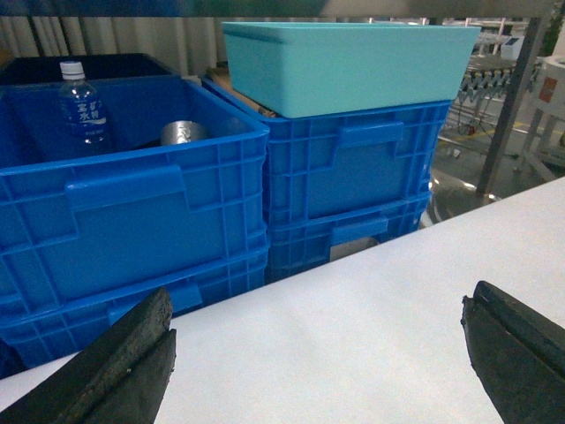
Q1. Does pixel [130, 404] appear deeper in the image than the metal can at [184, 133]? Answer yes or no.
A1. no

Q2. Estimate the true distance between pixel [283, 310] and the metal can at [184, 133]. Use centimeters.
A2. 30.1 centimeters

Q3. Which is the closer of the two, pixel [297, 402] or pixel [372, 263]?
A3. pixel [297, 402]

